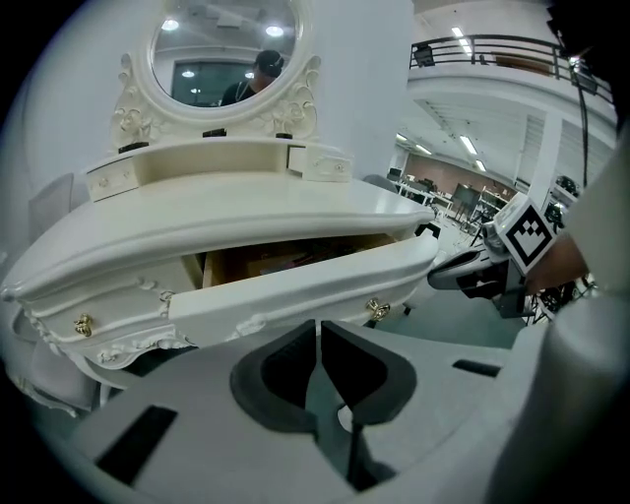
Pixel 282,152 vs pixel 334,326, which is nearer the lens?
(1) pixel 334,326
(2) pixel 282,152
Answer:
1
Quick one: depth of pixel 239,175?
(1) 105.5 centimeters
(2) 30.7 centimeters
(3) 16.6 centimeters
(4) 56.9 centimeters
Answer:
2
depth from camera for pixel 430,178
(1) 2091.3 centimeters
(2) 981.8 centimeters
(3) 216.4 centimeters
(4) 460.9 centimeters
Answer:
4
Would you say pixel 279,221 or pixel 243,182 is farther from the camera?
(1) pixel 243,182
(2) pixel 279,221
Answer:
1
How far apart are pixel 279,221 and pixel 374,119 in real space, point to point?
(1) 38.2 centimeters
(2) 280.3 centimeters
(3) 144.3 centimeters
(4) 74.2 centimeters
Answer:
4
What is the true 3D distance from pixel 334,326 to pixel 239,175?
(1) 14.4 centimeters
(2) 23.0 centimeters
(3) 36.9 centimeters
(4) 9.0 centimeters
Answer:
3
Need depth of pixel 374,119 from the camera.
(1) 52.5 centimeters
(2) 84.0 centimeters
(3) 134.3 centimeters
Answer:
1
